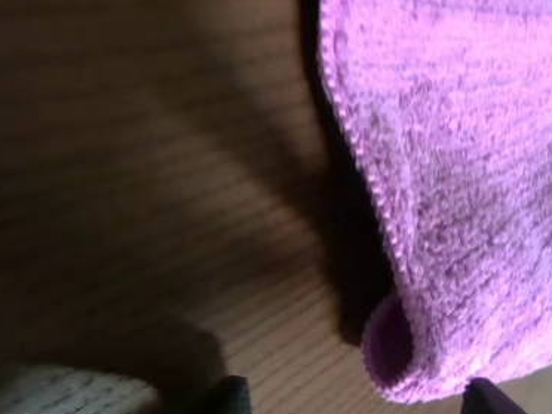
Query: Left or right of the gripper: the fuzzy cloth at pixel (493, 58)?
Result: right
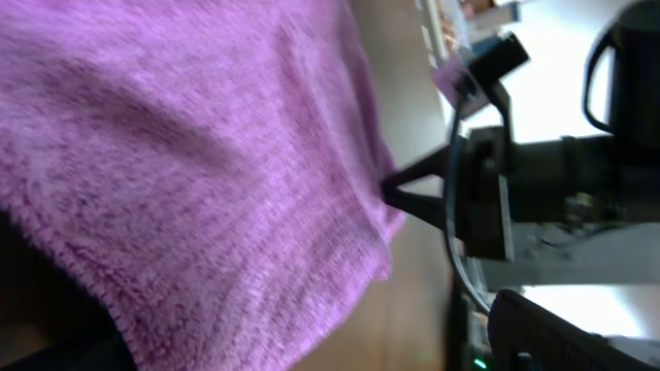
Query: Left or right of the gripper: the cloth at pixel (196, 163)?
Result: left
